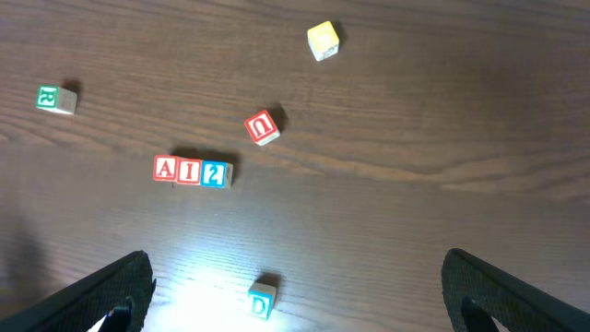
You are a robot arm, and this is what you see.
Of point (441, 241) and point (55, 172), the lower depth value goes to point (441, 241).
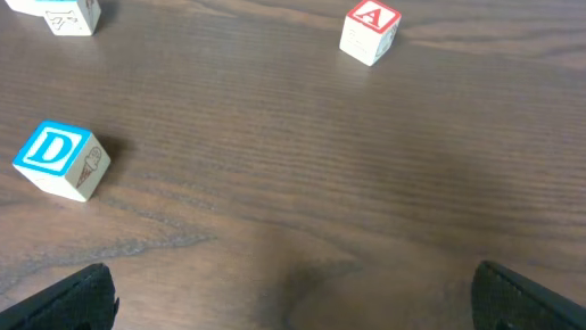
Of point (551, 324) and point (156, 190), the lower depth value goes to point (551, 324).
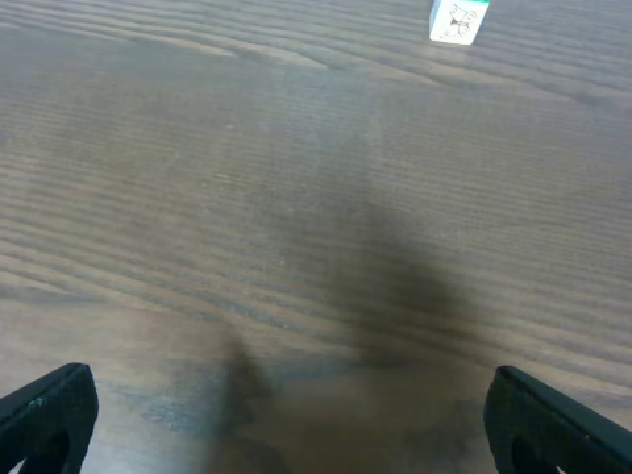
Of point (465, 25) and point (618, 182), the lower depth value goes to point (618, 182).
